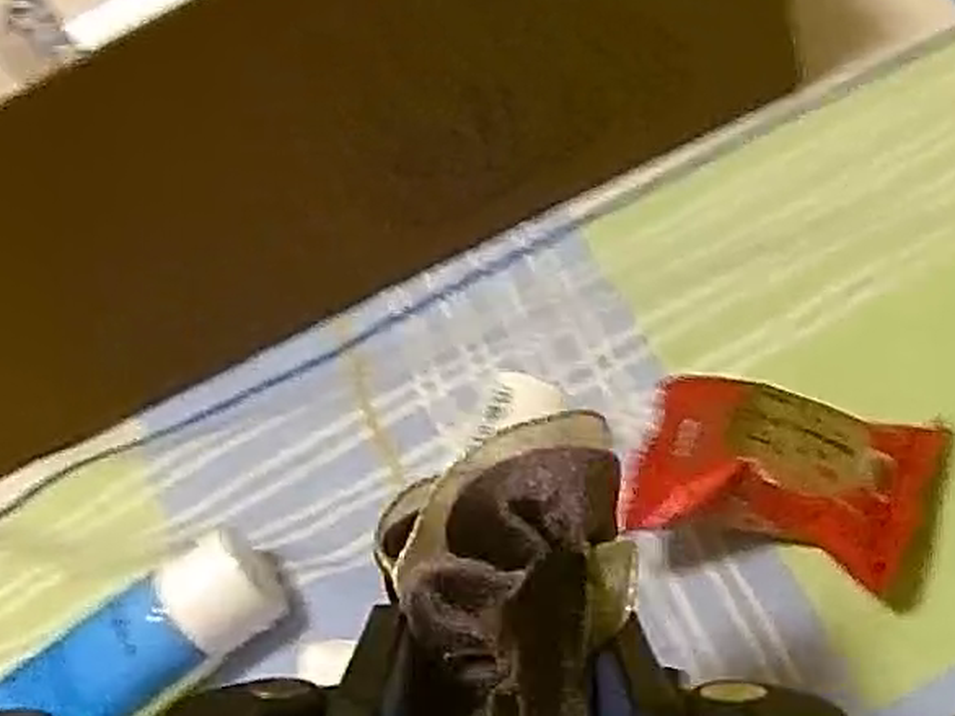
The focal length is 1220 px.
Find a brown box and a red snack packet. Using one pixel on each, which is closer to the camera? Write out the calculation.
Brown box: at (367, 48), depth ≈ 29.7 cm
Red snack packet: at (765, 459), depth ≈ 25.4 cm
Depths: 25.4 < 29.7
Answer: red snack packet
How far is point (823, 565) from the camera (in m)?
0.268
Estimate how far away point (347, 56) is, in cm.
29.7
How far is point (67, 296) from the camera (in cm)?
32.0
